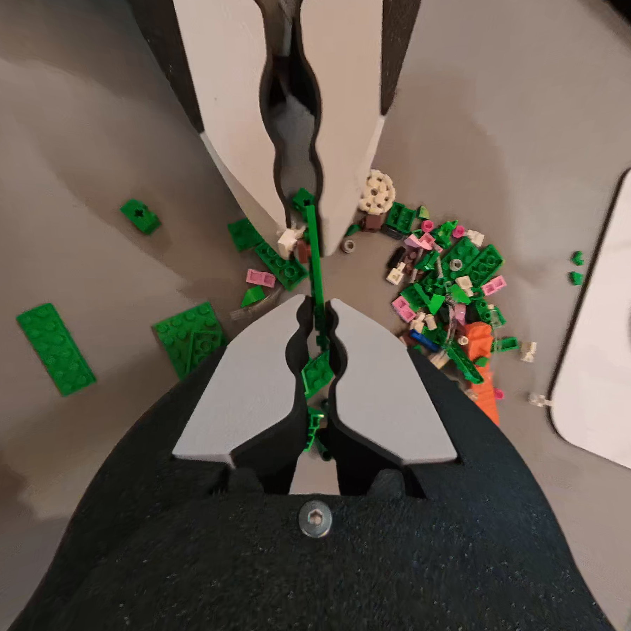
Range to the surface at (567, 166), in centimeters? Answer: about 21.2 cm
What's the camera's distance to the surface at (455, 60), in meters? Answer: about 0.200 m
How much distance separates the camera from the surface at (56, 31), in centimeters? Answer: about 16.0 cm
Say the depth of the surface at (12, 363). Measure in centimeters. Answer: about 15.0 cm
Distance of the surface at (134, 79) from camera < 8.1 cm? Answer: no
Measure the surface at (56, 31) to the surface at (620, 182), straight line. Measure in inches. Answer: about 15.1 in
